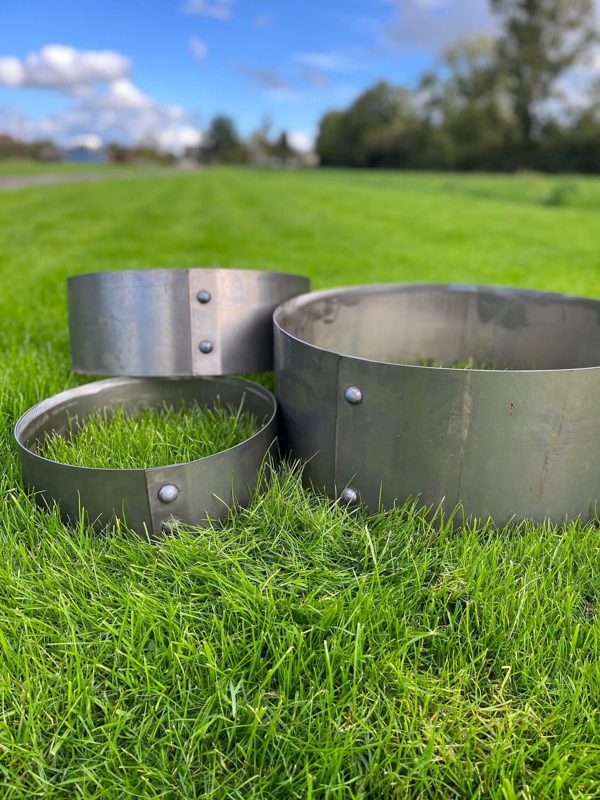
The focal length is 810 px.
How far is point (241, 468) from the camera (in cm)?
95.4
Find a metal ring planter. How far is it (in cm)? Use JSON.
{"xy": [156, 483], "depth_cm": 89.4}
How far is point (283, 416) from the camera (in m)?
1.06
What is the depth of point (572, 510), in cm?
94.5
